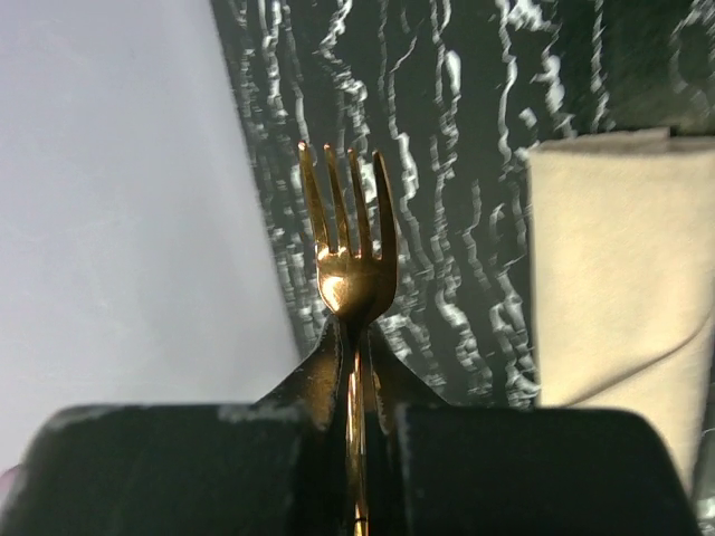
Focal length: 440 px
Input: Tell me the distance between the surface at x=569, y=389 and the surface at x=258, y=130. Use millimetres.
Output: The distance is about 433 millimetres.
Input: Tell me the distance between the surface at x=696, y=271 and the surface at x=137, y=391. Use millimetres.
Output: The distance is about 615 millimetres.
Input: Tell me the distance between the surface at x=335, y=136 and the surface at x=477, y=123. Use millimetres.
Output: The distance is about 162 millimetres.
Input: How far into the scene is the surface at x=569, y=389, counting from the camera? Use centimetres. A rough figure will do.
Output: Its depth is about 28 centimetres.
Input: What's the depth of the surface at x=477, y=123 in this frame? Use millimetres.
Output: Approximately 294 millimetres.
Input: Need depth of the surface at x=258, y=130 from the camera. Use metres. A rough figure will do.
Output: Around 0.53 metres.
